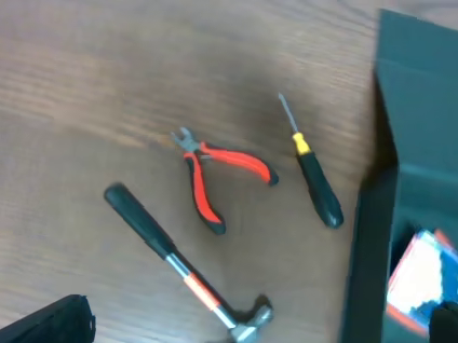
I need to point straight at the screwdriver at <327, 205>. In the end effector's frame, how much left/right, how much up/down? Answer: right 2 inches and down 3 inches
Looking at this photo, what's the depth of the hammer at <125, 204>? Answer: 12 inches
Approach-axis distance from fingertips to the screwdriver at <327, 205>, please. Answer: 9 inches
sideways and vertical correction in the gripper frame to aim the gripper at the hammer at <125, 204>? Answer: left 5 inches and down 3 inches
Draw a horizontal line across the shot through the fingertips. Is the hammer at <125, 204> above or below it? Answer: above
